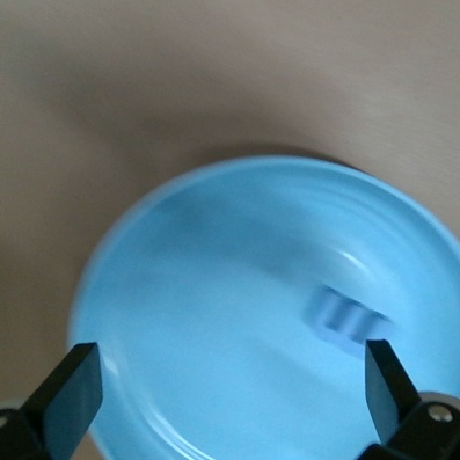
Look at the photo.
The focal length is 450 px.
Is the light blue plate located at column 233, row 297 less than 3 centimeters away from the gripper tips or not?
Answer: No.
